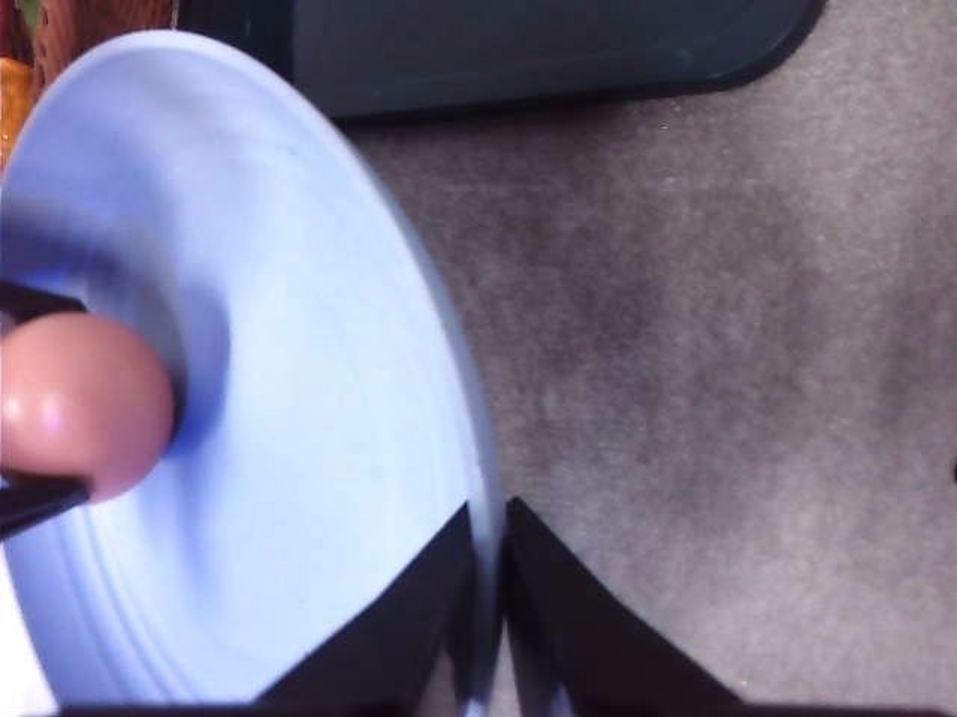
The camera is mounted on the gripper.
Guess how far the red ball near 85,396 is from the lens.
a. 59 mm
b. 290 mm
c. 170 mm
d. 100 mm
c.
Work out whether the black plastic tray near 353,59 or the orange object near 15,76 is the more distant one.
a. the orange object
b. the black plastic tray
a.
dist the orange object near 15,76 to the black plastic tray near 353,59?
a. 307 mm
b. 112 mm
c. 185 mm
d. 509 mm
c.
